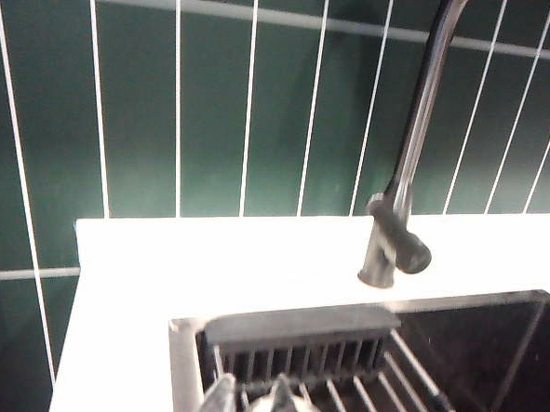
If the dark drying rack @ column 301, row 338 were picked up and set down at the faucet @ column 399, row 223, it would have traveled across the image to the right.
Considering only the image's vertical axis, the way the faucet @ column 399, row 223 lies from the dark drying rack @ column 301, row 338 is up.
